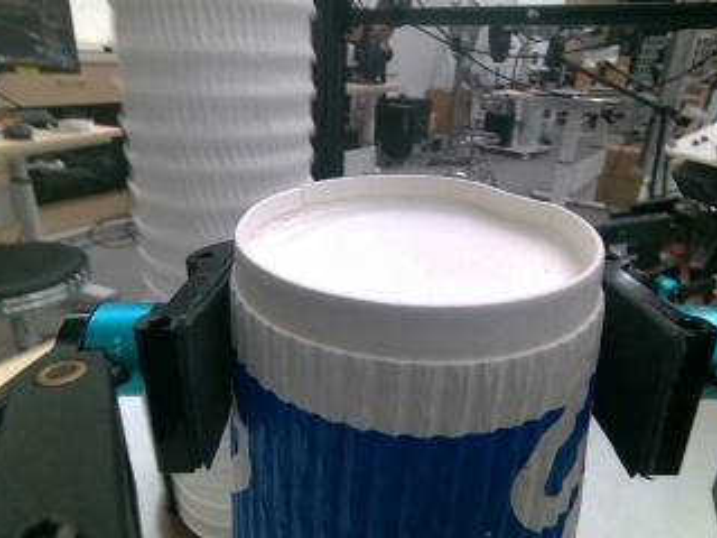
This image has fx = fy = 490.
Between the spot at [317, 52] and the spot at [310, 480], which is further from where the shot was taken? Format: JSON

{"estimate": "spot at [317, 52]"}

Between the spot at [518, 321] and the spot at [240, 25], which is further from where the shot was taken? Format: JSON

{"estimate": "spot at [240, 25]"}

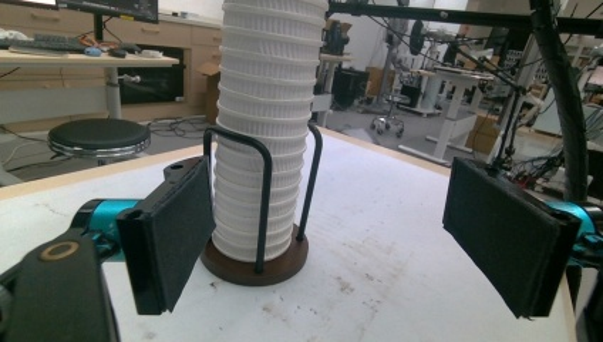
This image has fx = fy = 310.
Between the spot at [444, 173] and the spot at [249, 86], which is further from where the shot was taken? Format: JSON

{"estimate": "spot at [444, 173]"}

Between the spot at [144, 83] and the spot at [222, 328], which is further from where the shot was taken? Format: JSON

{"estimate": "spot at [144, 83]"}

